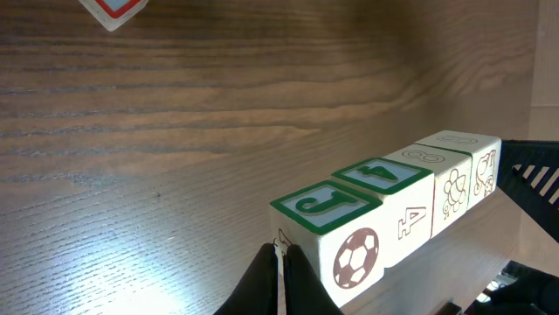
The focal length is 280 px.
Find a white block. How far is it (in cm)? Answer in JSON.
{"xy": [449, 163], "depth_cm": 12.4}
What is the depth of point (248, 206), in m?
0.253
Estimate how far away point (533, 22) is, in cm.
58.1
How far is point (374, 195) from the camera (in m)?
0.102
